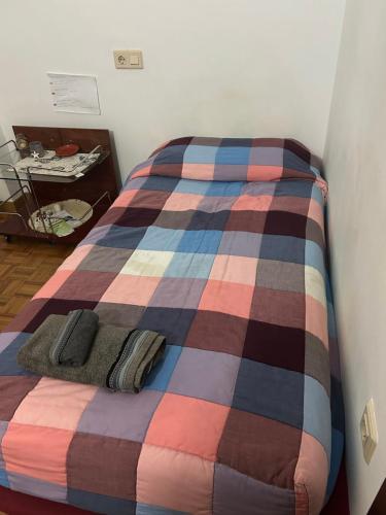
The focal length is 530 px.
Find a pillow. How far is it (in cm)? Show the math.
Pixel: (234, 160)
Edges: (135, 168), (320, 162)
Size in the image = sqrt((320 - 135)**2 + (168 - 162)**2) = 185 px
Physical size ~ 79.8 cm
Depth = focal length * physical size / size in the image = 530 * 79.8 / 185 = 228.6 cm
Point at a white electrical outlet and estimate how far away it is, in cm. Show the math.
Pixel: (369, 431)
Edges: (367, 464), (371, 399)
Size in the image = sqrt((371 - 367)**2 + (464 - 399)**2) = 65 px
Physical size ~ 14.3 cm
Depth = focal length * physical size / size in the image = 530 * 14.3 / 65 = 116.6 cm
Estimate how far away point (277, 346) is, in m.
1.422
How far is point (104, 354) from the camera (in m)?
1.353
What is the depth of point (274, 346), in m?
1.421
